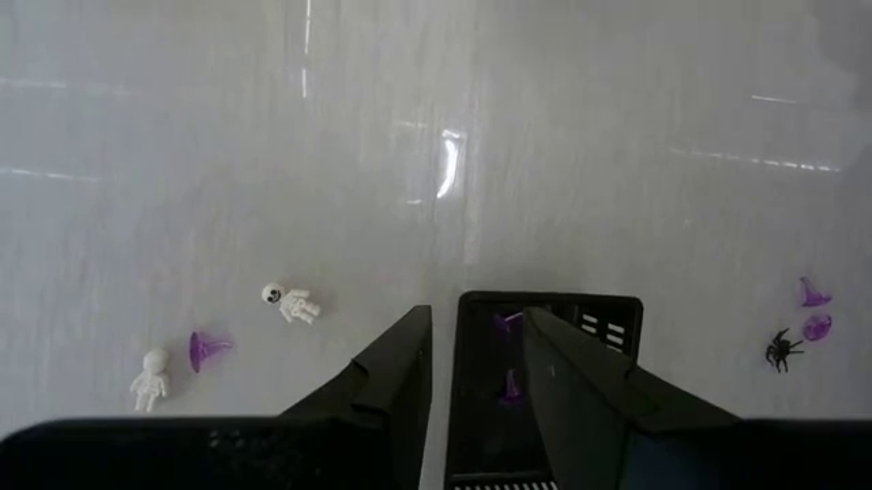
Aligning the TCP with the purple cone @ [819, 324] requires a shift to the right.
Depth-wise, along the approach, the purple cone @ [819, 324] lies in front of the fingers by 22 cm.
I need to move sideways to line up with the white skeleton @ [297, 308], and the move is 10 cm left.
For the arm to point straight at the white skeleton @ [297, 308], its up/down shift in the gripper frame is 7 cm down.
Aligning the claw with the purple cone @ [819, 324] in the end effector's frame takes 30 cm right and 12 cm down.
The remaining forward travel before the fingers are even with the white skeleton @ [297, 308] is 14 cm.
